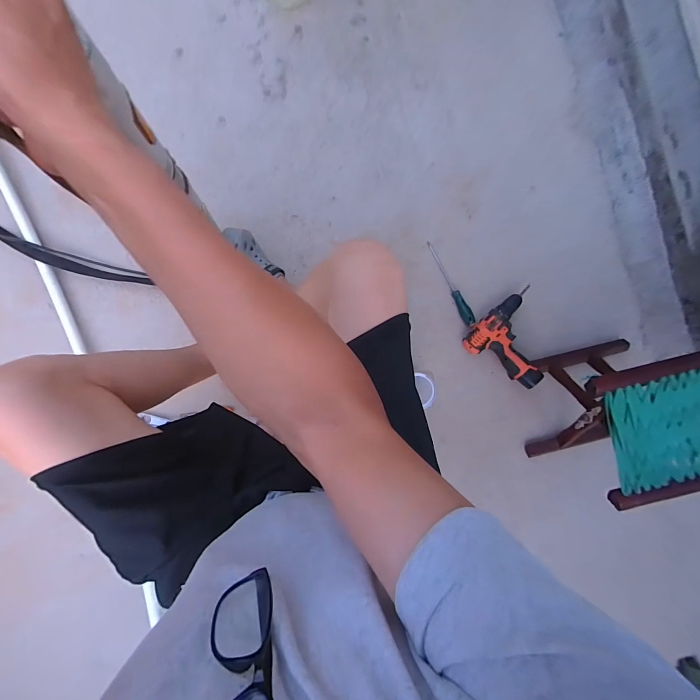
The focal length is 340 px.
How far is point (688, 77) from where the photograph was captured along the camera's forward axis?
79.7 centimetres

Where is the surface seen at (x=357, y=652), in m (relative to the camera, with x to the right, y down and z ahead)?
(0.003, 0.149, 0.170)

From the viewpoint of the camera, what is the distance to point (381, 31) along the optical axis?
0.888 metres

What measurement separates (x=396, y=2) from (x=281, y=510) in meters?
1.202

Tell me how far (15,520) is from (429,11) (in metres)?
1.655

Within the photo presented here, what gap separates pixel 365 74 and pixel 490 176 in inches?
16.41

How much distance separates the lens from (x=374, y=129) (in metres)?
0.875

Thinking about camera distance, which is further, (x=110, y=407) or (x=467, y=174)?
(x=467, y=174)

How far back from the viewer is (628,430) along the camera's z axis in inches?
25.93

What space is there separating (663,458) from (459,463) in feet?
1.451

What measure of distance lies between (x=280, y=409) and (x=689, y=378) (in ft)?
2.809

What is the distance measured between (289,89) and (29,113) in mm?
860

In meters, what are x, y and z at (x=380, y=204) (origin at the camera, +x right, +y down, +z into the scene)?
(0.078, -0.367, 0.868)

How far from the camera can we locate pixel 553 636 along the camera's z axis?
14.0cm

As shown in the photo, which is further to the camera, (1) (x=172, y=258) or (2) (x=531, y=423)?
(2) (x=531, y=423)

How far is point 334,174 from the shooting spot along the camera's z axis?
2.838ft

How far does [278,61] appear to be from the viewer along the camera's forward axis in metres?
0.866

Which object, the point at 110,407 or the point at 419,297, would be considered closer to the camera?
the point at 110,407

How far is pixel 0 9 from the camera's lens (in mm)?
176

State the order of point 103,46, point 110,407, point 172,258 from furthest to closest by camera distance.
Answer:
point 103,46 → point 110,407 → point 172,258

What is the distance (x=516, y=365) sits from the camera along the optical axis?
0.839 meters

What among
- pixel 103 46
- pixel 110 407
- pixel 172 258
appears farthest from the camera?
pixel 103 46

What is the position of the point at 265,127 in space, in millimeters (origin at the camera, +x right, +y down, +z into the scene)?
(-213, -558, 865)
